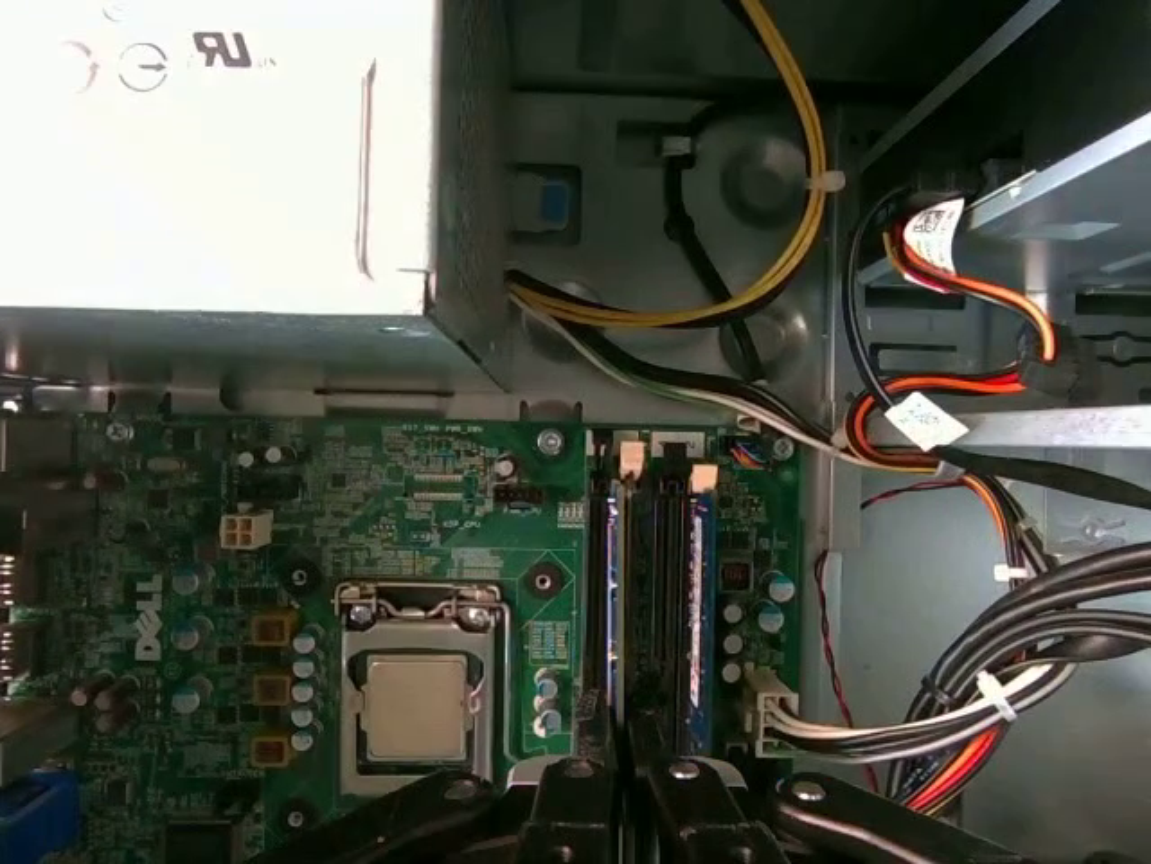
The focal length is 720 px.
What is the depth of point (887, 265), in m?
0.208
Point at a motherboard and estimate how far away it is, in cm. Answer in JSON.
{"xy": [270, 621], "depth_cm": 21.5}
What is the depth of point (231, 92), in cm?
7.9
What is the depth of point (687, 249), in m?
0.232
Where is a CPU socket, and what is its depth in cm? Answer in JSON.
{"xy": [425, 643], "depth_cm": 21.6}
